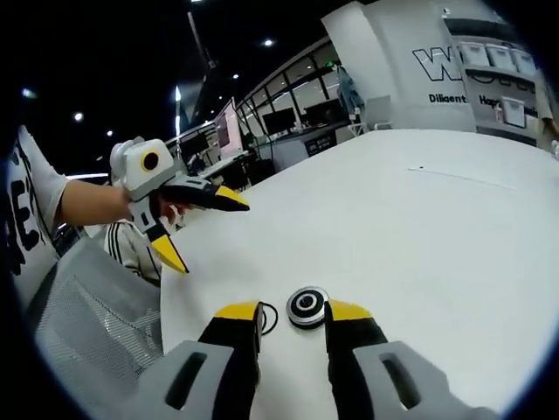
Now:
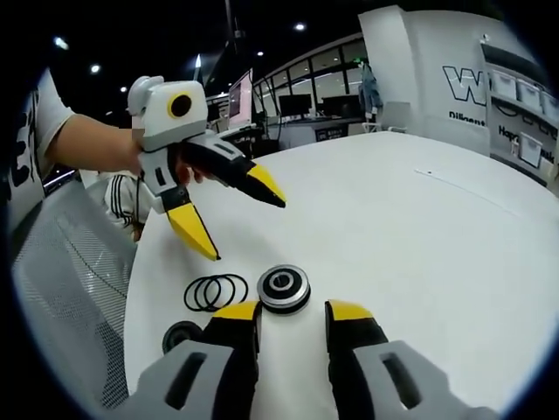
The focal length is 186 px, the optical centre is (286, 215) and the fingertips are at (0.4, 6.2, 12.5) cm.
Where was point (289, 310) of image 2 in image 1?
[314, 326]
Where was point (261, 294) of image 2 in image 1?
[290, 314]
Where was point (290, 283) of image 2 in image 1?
[314, 303]
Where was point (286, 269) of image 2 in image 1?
[309, 290]
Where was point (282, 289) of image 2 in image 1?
[308, 308]
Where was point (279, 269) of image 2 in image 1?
[302, 291]
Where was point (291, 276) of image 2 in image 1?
[314, 296]
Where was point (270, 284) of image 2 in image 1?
[297, 306]
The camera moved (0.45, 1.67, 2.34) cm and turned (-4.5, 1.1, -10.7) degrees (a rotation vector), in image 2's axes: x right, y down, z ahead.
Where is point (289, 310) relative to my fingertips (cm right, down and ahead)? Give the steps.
In image 1: (314, 326)
Lens distortion: too large to triangulate
Depth ~ 13.1 cm
Right of the camera ~ 0.2 cm
Down from the camera ~ 7.4 cm
Offset = (right, down, depth) - fingertips = (0.2, 7.4, 13.1) - (0.4, 6.2, 12.5) = (-0.2, 1.2, 0.6) cm
If I closed now, would that point be between the fingertips? maybe
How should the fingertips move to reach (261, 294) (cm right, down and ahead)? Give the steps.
In image 1: (290, 314)
Lens distortion: small
Without the rotation = (290, 314) rotated by (4.5, -1.1, 10.7) degrees = (270, 295)
Disparity in x = 270 - 261 = 9 px, too small to triangulate
Depth ~ 13.6 cm
Right of the camera ~ -2.0 cm
Down from the camera ~ 6.2 cm
Offset = (right, down, depth) - fingertips = (-2.0, 6.2, 13.6) - (0.4, 6.2, 12.5) = (-2.4, 0.0, 1.1) cm
If I closed now, would that point be between the fingertips? maybe
